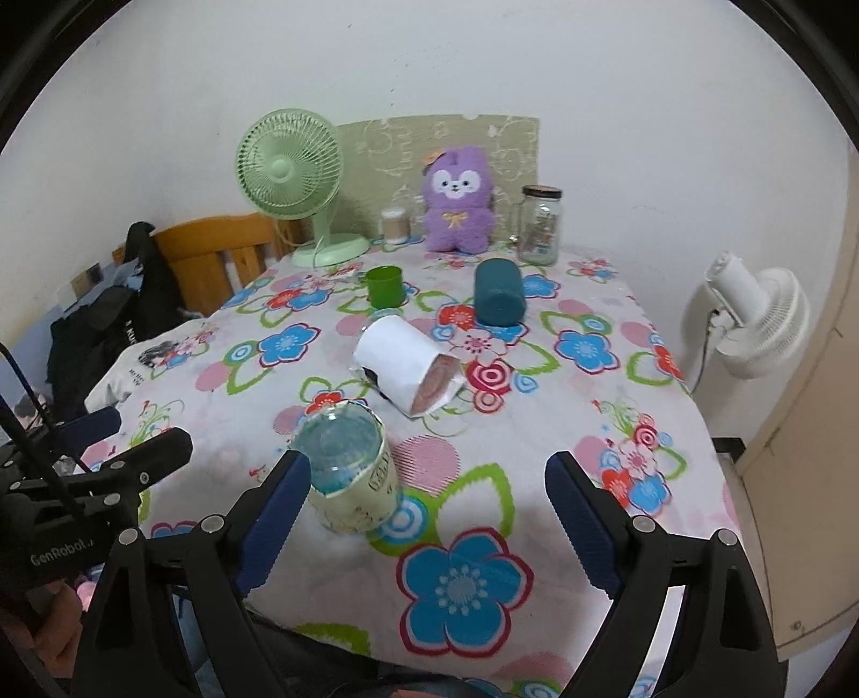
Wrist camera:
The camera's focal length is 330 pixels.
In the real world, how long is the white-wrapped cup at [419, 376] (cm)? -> 10.1 cm
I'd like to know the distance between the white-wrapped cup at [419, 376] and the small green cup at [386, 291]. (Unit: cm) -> 22.0 cm
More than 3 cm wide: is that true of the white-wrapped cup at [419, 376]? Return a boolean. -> true
